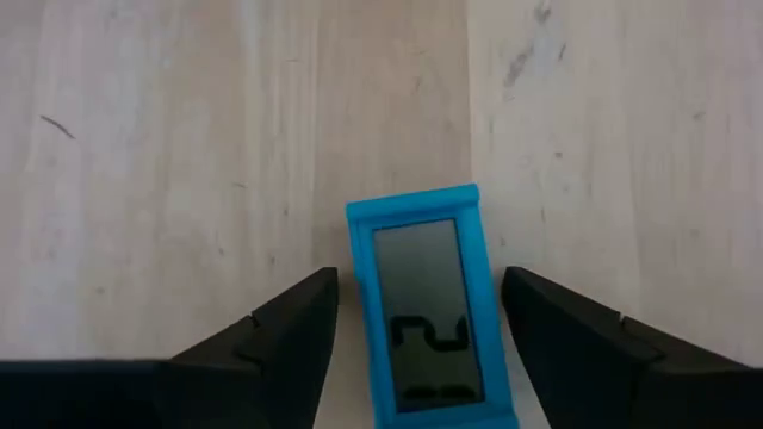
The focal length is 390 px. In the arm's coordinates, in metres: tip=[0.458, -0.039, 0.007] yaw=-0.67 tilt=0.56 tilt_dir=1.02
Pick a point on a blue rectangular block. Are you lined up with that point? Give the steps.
Blue rectangular block: pixel (426, 303)
Going straight down, the gripper lands at: (420, 281)
Offset right in the image: about 0.002 m
Offset up in the image: about -0.005 m
Image right, in the arm's axes = (cos(yaw), sin(yaw)) = (cos(-0.67), sin(-0.67)) = (0.784, -0.621)
Image up, in the arm's axes = (-sin(yaw), cos(yaw)) = (0.621, 0.784)
Move = offset right * image right + offset up * image up = 0.002 * (0.784, -0.621) + (-0.005) * (0.621, 0.784) = (-0.002, -0.005) m
Goal = tip + move = (0.458, -0.039) + (-0.002, -0.005) = (0.456, -0.044) m
Distance to move = sqrt((-0.002)^2 + (-0.005)^2) = 0.005 m
Lined up (within 0.02 m)? 0.005 < 0.02, so yes
